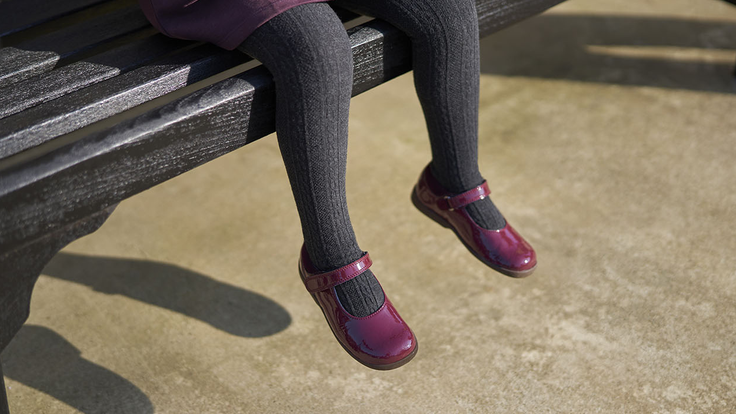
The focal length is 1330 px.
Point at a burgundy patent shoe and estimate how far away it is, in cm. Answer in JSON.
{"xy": [360, 331], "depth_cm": 116.3}
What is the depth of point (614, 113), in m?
1.733
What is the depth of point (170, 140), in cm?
108.8
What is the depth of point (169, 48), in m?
1.195
